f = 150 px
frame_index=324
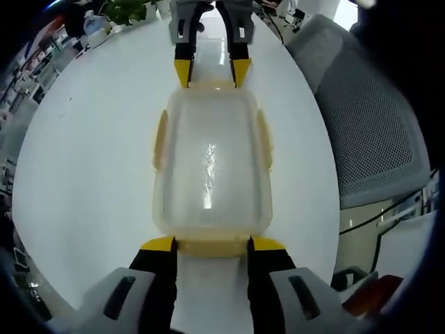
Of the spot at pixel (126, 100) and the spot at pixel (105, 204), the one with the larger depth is the spot at pixel (126, 100).
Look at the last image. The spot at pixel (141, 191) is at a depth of 0.15 metres.
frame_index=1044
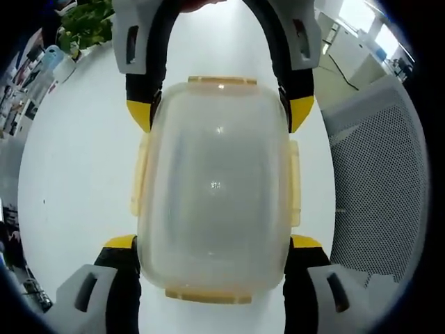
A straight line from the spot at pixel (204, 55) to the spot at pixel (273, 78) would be 0.14 metres long.
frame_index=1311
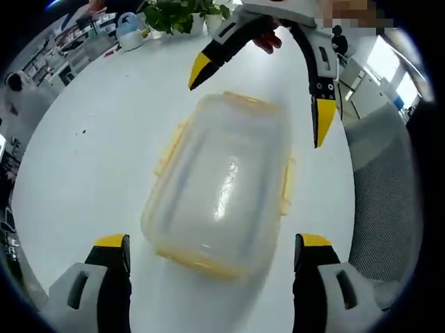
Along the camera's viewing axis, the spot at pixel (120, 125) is 0.23 metres out.
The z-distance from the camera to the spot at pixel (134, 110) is 0.25 metres.
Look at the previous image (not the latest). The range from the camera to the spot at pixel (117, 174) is 0.17 metres.
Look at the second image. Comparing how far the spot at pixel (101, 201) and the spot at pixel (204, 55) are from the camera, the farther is the spot at pixel (204, 55).
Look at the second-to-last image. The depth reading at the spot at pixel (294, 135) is 0.18 metres.
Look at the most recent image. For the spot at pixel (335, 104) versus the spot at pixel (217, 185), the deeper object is the spot at pixel (217, 185).
